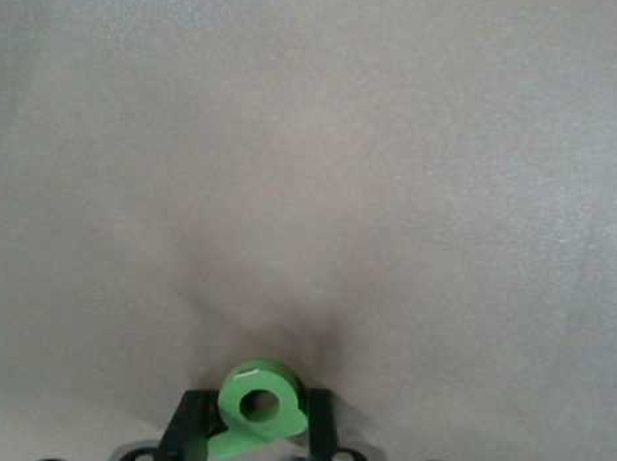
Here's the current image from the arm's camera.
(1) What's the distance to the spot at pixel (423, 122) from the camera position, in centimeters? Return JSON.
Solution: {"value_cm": 13.6}
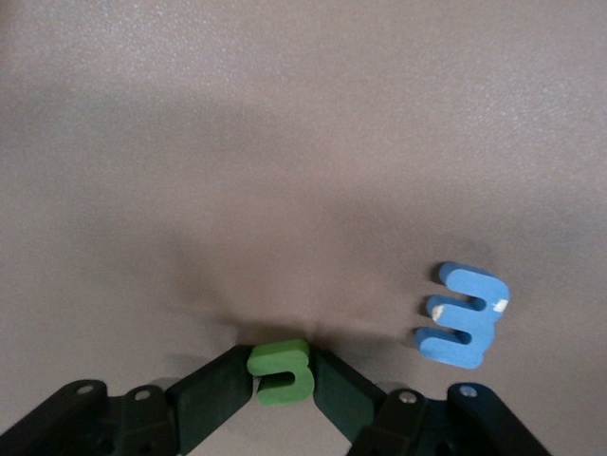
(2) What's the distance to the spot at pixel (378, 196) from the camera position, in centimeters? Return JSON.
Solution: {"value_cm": 12.6}
